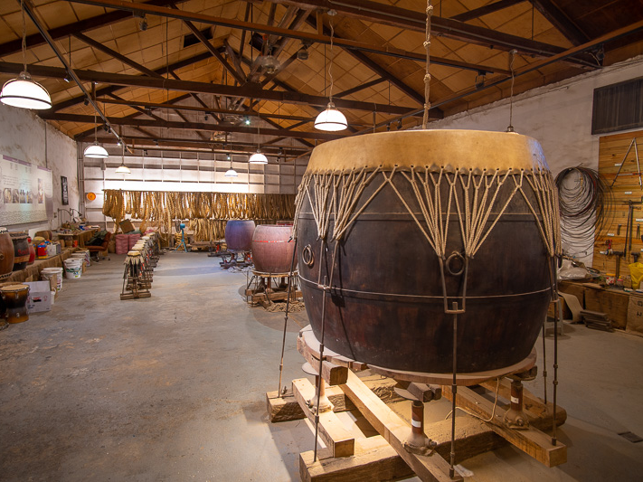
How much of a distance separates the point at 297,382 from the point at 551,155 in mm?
6141

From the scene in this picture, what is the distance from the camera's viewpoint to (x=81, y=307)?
5.82 m

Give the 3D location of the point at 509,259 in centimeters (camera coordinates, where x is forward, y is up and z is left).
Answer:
(164, -8, -83)

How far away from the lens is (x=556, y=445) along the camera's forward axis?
1.91 m

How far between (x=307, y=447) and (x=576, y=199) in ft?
19.4

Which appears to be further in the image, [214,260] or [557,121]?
[214,260]

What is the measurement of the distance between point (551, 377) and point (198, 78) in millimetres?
12769

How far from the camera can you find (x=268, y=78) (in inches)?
352

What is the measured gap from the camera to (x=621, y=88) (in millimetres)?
5416

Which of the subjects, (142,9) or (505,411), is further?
(142,9)

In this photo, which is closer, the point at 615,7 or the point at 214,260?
the point at 615,7

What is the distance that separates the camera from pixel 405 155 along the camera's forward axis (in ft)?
5.47

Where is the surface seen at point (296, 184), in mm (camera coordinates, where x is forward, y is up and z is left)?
(17467, 2654, 1202)

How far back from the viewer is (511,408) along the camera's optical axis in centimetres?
226

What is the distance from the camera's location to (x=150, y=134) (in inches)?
566

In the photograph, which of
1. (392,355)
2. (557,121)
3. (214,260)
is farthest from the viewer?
(214,260)

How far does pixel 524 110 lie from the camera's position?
23.2ft

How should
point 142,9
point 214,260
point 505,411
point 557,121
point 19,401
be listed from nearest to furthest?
1. point 505,411
2. point 19,401
3. point 142,9
4. point 557,121
5. point 214,260

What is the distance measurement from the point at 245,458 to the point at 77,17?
22.8ft

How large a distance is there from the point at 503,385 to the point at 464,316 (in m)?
1.25

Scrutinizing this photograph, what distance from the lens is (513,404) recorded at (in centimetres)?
224

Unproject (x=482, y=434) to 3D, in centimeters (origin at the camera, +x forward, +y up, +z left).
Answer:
(221, -116, -96)

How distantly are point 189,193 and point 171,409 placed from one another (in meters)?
13.6
